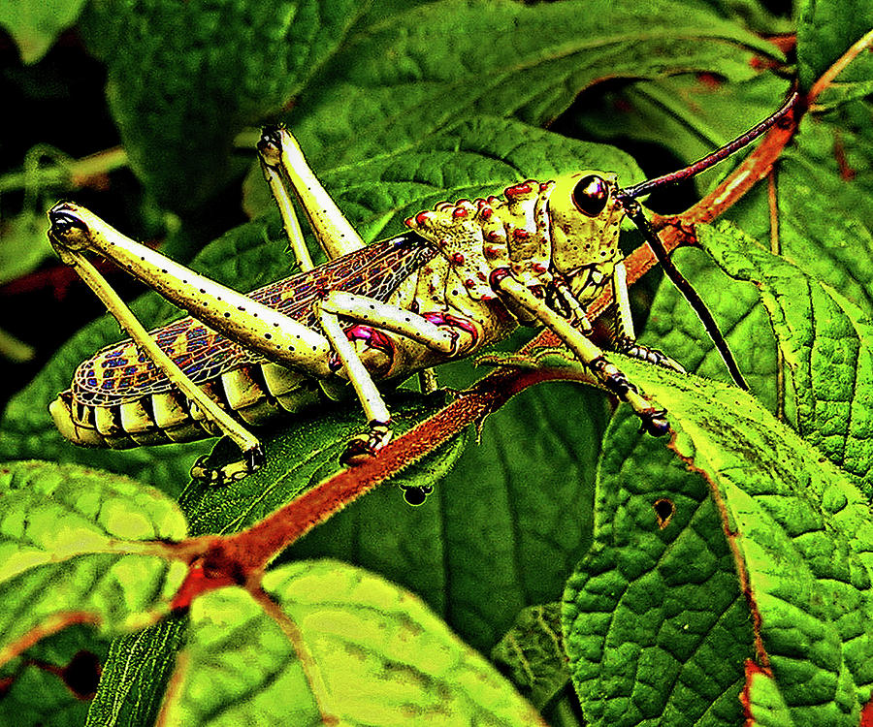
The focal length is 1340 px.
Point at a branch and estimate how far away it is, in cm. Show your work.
Location: (482, 390)
Edge pixels: (244, 564), (797, 118)
Apparent span = sqrt((797 - 244)^2 + (564 - 118)^2) = 710 px
Real span: about 7.3 cm
Distance = focal length * real span / apparent span = 1340 * 7.3 / 710 = 13.8 cm
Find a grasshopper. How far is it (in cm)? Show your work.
Location: (357, 311)
Edge pixels: (54, 404), (793, 102)
Apparent span = sqrt((793 - 54)^2 + (404 - 102)^2) = 798 px
Real span: about 9.5 cm
Distance = focal length * real span / apparent span = 1340 * 9.5 / 798 = 16.0 cm
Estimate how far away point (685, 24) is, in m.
0.197
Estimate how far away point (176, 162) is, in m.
0.202
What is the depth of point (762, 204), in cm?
17.0
